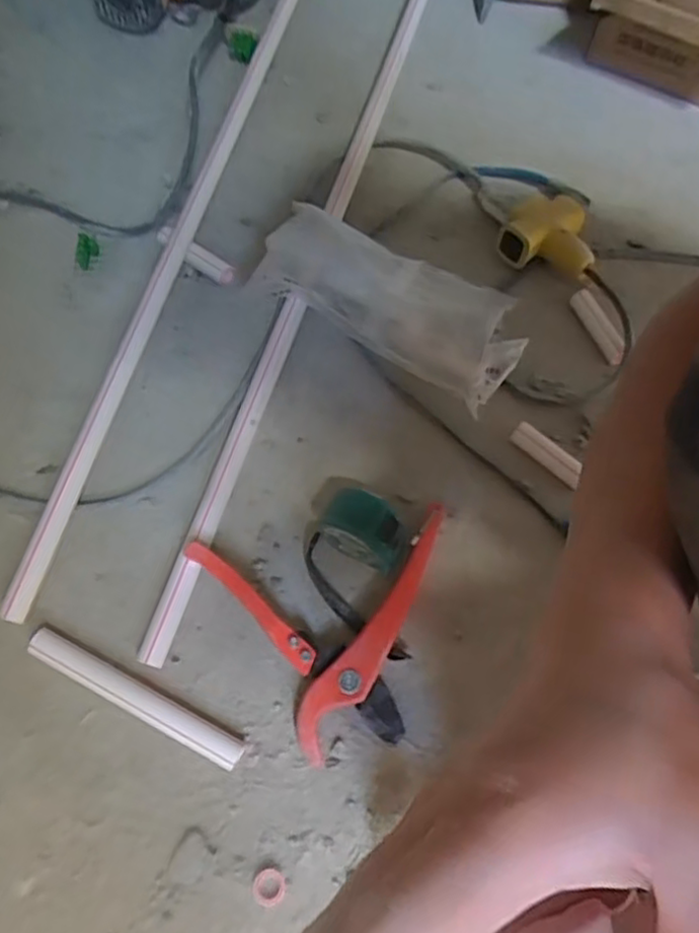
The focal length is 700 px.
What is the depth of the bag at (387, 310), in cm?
62.4
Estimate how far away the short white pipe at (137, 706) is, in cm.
49.5
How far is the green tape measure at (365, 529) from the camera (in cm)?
53.6
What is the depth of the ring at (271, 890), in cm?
45.9
